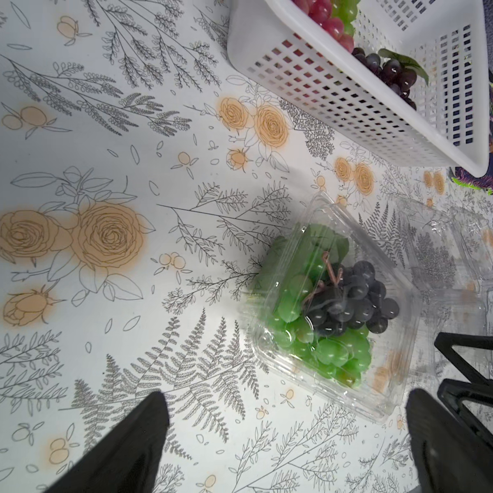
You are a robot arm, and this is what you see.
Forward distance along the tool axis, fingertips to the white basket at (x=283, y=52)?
7.1in
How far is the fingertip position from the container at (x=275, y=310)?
4.3in
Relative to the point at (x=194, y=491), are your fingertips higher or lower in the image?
higher
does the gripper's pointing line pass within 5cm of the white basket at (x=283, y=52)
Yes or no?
no
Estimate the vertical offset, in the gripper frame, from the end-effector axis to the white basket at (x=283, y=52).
4.5in up
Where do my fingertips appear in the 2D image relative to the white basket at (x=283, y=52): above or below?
below
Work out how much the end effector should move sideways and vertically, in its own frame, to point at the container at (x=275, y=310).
0.2in left; 1.8in down
